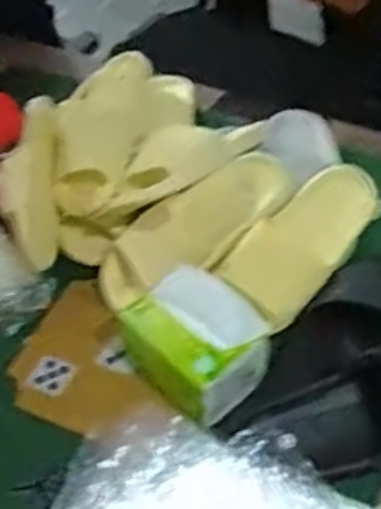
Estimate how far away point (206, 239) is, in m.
0.951
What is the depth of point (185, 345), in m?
0.852
